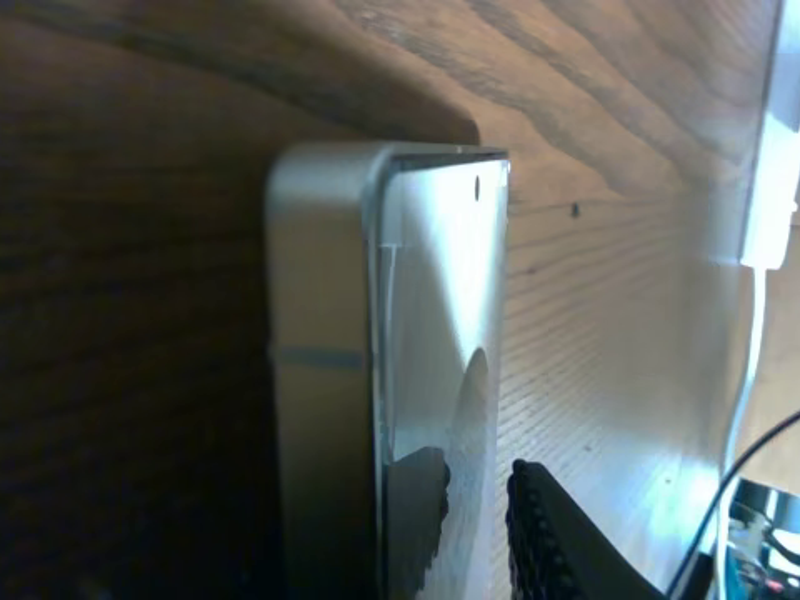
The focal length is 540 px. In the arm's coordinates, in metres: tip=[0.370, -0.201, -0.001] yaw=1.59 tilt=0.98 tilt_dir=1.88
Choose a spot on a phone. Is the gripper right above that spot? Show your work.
Phone: pixel (384, 210)
Going straight down, the gripper lands at: (432, 488)
Error right in the image: about -0.017 m
Error up in the image: about 0.050 m
Image right, in the arm's axes = (cos(yaw), sin(yaw)) = (cos(1.59), sin(1.59)) = (-0.019, 1.000)
Image up, in the arm's axes = (-sin(yaw), cos(yaw)) = (-1.000, -0.019)
Move = error right * image right + error up * image up = -0.017 * (-0.019, 1.000) + 0.050 * (-1.000, -0.019) = (-0.050, -0.018) m
Goal = tip + move = (0.370, -0.201) + (-0.050, -0.018) = (0.320, -0.219) m
Length of the move = sqrt((-0.050)^2 + (-0.018)^2) = 0.053 m
Lined up (within 0.02 m)? 0.053 >= 0.02, so no
